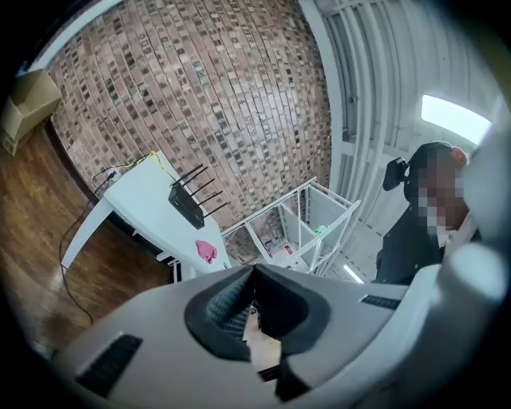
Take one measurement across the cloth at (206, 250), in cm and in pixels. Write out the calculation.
Actual span ≈ 12.3 cm
Endpoints: (196, 240), (214, 258)
Apparent span = √((214 - 196)² + (258 - 240)²) = 25 px
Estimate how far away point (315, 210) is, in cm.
153.3
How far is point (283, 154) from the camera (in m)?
1.107
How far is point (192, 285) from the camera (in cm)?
6.3
